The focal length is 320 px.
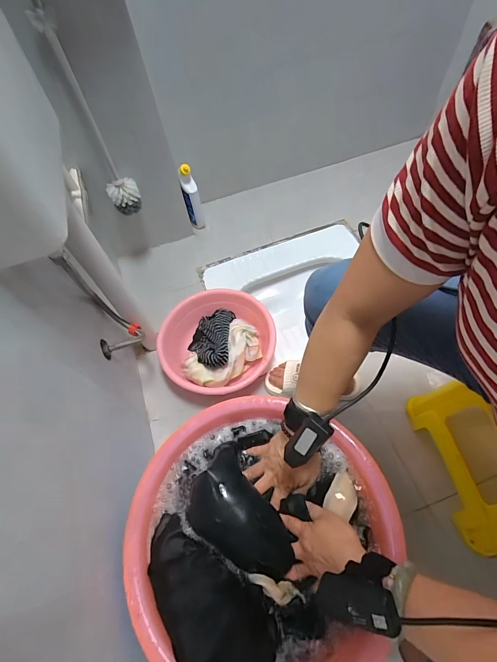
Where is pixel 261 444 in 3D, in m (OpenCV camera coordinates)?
(0.020, 0.178, 0.502)

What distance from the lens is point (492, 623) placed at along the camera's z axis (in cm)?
24.7

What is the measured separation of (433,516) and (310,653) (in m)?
0.42

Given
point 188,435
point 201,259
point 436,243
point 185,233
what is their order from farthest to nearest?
point 201,259
point 185,233
point 188,435
point 436,243

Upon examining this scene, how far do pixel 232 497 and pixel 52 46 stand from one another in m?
0.88

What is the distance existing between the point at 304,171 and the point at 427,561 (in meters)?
1.22

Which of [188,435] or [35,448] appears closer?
[188,435]

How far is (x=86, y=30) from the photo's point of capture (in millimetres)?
737

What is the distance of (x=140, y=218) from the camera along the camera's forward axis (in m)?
1.04

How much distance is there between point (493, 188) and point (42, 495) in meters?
0.83

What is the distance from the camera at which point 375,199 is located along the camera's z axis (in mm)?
1350

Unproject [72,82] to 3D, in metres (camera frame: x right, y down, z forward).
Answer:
(-0.379, -0.537, 0.690)

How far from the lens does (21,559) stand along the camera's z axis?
574 millimetres

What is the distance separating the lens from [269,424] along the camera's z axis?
0.51 meters

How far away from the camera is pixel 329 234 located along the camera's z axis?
1.10 metres

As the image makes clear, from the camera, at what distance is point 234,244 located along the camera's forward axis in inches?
50.02

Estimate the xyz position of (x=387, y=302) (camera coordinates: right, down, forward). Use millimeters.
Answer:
(141, -29, 325)

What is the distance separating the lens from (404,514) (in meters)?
0.66

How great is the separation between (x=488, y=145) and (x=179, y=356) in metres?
0.89

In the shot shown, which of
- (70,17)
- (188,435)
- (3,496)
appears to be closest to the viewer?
(188,435)

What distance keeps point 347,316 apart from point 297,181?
41.80 inches

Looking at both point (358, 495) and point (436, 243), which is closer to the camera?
point (436, 243)

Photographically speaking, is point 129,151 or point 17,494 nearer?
point 17,494
